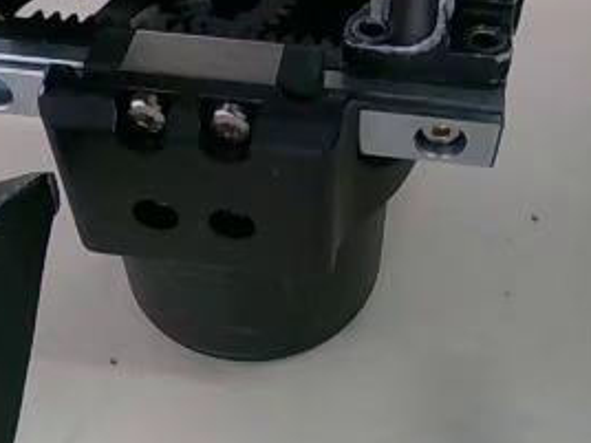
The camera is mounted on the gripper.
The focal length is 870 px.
**Using depth, how far is point x=433, y=298 from point x=318, y=84? (Unit: mm) Leave out the unit.**
71

**Of point x=318, y=84 and point x=270, y=322, which lies nearer to the camera?**
point x=318, y=84

**Work out how far point x=3, y=417 is from the camera's viewpoint. (Unit: mm) Leave out the unit.**
82

